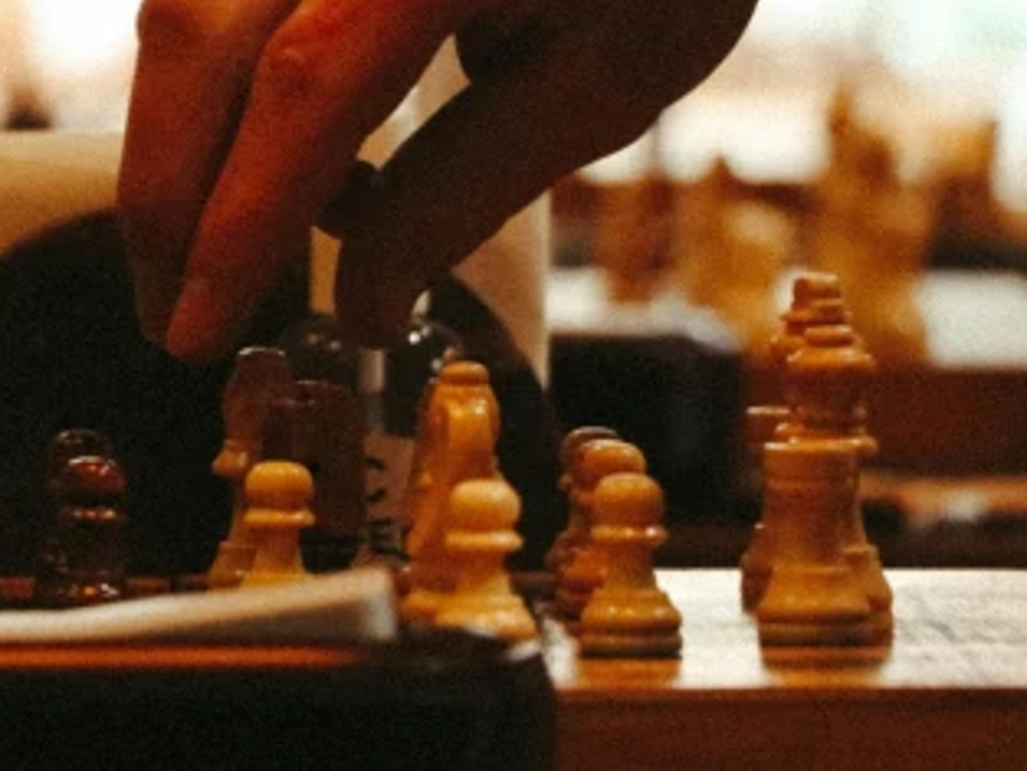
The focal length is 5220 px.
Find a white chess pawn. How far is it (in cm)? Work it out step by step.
Position in the image: (628, 575)
Endpoints: (625, 474), (628, 657)
Span in pixels = √((628 - 625)² + (657 - 474)²) = 183 px
Real span ≈ 4.4 cm
Distance = focal length × real span / span in pixels = 5220 × 4.4 / 183 = 125.5 cm
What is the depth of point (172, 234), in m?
1.24
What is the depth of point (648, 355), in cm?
172.9
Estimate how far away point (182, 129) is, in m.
1.22
